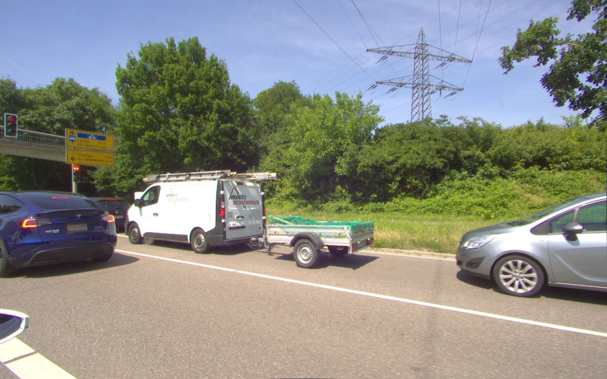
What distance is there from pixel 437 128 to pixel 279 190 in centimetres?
1248

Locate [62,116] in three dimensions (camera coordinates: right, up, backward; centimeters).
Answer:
(-2481, 785, -3195)

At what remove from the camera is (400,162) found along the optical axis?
17625 mm

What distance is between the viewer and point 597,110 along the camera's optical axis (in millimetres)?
8499

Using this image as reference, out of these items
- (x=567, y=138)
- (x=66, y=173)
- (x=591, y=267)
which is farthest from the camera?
(x=66, y=173)

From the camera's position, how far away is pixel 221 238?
7.92 metres

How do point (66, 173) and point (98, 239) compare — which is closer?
point (98, 239)

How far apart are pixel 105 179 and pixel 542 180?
1423 inches

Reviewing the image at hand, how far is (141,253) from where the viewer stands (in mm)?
8146

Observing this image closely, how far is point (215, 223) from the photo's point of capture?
7.99 metres

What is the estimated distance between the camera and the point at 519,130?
2121 cm

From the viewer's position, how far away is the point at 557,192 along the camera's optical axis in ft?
50.1

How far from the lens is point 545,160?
59.4 ft

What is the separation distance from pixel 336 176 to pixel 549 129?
558 inches

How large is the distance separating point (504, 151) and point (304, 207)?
41.1ft

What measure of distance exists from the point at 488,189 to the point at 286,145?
1618 cm

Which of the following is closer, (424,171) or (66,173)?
(424,171)

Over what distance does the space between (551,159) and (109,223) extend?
70.2 feet

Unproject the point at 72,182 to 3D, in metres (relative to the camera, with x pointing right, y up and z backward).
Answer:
(-33.50, 1.79, -44.99)

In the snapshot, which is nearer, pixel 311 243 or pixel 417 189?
pixel 311 243

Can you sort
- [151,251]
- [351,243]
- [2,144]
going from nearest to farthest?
[351,243]
[151,251]
[2,144]

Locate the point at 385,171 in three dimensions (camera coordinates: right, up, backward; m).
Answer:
(4.76, 1.33, -18.05)

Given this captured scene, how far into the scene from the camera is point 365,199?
19.2 m
